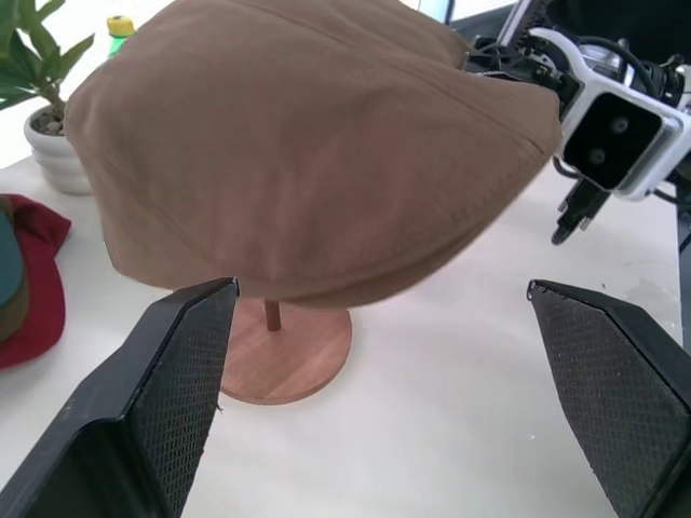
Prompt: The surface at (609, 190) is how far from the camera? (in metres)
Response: around 0.22 metres

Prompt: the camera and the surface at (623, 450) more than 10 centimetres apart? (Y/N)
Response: N

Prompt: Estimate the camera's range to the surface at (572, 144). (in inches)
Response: around 9 inches

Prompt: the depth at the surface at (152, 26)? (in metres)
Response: around 0.20 metres

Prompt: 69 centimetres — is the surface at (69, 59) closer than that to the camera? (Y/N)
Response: Y

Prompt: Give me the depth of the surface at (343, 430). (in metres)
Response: around 0.34 metres

